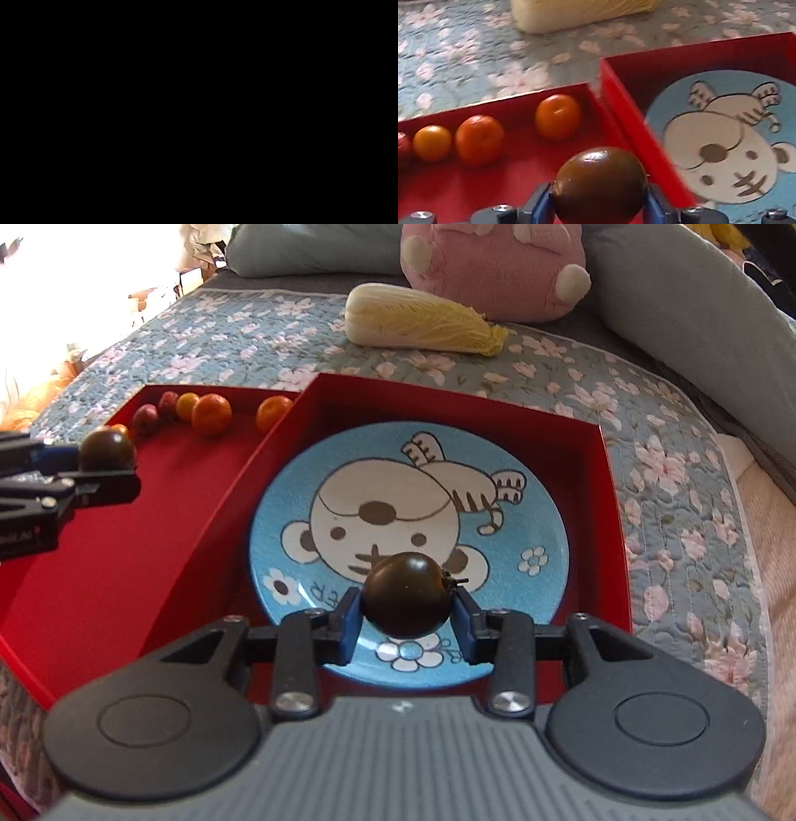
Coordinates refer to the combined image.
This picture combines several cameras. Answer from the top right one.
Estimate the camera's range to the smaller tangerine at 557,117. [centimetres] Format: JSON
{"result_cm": 30.8}

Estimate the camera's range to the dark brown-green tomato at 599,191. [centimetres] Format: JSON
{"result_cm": 13.5}

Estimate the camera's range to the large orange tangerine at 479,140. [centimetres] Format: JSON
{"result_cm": 28.2}

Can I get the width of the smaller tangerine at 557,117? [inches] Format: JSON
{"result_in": 1.6}

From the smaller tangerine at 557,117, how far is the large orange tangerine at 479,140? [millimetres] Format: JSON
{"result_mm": 68}

